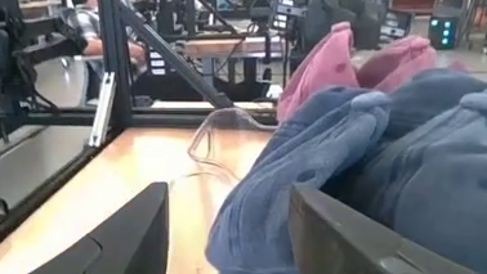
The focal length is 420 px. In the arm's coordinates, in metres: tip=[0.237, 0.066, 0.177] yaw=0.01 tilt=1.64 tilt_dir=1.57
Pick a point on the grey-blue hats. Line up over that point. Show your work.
Grey-blue hats: pixel (418, 169)
Going straight down, the gripper lands: below the picture
Error right in the picture ≈ 0.084 m
Error up in the picture ≈ 0.060 m
Picture right, in the arm's axes = (cos(yaw), sin(yaw)) = (cos(0.01), sin(0.01)) = (1.000, 0.010)
Picture up, in the arm's axes = (-sin(yaw), cos(yaw)) = (-0.010, 1.000)
Move = error right · picture right + error up · picture up = 0.084 · (1.000, 0.010) + 0.060 · (-0.010, 1.000) = (0.083, 0.061) m
Goal = tip + move = (0.237, 0.066) + (0.083, 0.061) = (0.320, 0.127) m
Distance to move = √(0.083² + 0.061²) = 0.103 m
Lined up before moving (within 0.02 m)? 0.103 ≥ 0.02, so no
